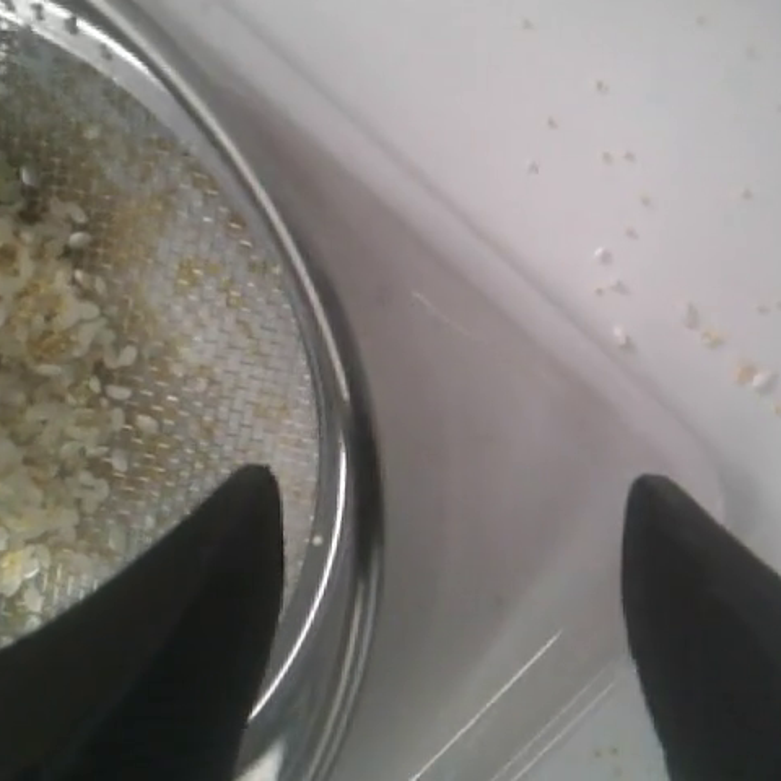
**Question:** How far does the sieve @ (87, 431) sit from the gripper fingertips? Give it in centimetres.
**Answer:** approx. 8.5 cm

